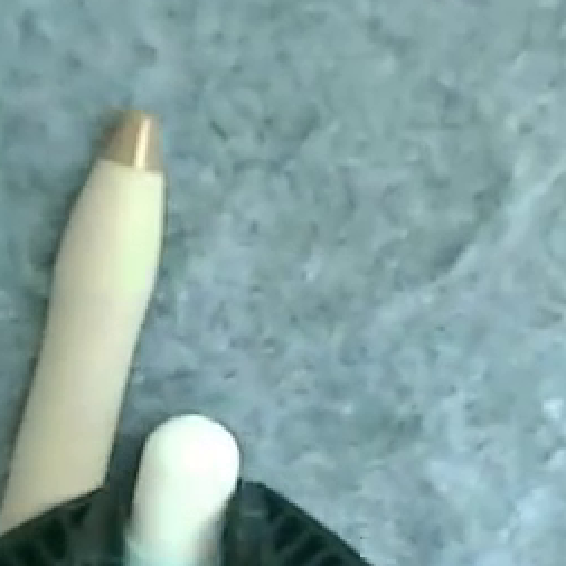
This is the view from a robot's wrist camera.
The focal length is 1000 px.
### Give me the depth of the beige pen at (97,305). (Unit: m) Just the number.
0.108

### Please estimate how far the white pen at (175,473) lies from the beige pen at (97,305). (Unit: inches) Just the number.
0.9

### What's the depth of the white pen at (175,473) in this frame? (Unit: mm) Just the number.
115

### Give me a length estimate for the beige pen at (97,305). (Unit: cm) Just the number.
4.5

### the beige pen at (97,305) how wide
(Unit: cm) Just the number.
1.0

